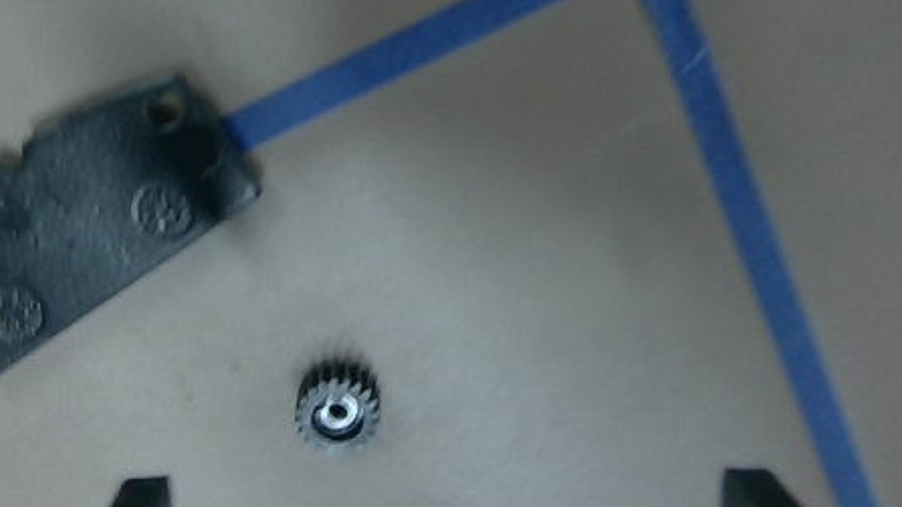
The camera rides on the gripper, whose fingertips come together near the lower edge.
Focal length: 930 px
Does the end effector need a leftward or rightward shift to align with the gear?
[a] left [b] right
a
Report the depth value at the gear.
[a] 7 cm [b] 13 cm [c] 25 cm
c
